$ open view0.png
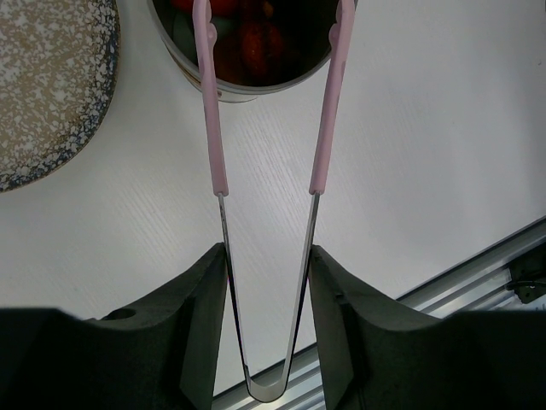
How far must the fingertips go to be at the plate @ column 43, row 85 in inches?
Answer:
10.1in
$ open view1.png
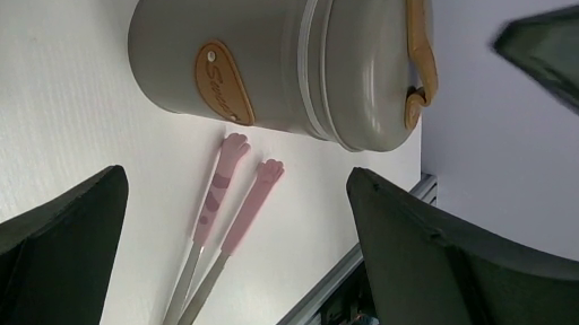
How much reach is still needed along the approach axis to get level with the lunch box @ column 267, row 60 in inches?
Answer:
3.4in
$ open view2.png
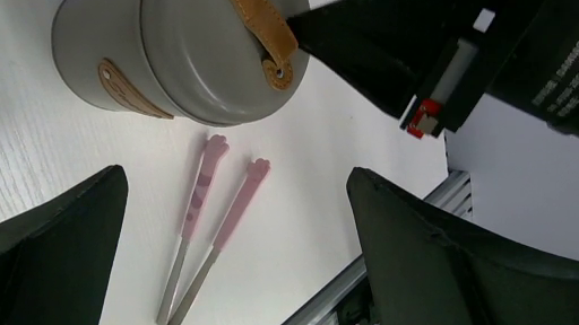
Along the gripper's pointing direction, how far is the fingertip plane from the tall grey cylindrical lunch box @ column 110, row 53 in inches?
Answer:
4.1in
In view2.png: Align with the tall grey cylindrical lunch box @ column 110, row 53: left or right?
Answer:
Left
